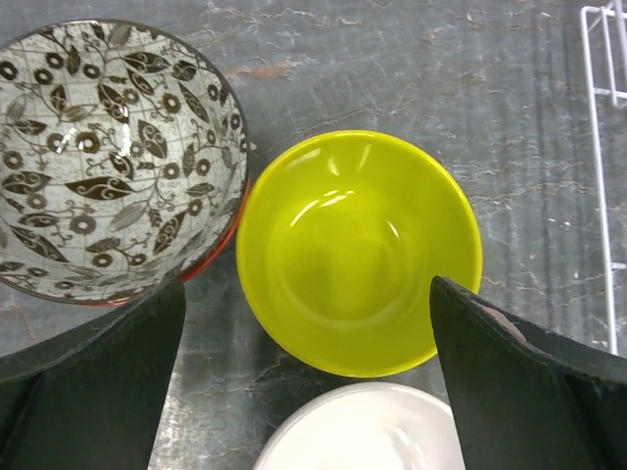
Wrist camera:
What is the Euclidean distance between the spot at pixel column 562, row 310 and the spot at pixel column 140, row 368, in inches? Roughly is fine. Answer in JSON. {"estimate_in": 10}
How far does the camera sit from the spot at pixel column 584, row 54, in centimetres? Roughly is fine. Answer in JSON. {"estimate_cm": 27}
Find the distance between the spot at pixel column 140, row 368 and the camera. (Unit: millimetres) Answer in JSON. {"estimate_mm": 109}
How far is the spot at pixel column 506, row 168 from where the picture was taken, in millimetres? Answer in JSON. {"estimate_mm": 268}
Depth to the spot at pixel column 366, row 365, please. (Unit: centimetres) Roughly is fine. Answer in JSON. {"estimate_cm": 18}
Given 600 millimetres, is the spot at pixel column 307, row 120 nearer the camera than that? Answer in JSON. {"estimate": true}
